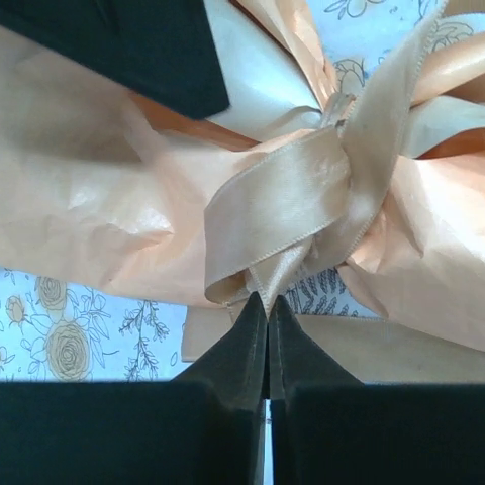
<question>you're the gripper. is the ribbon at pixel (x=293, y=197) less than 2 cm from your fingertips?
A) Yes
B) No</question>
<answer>B</answer>
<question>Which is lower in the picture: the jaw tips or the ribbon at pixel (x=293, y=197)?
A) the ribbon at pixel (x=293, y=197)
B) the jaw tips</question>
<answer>B</answer>
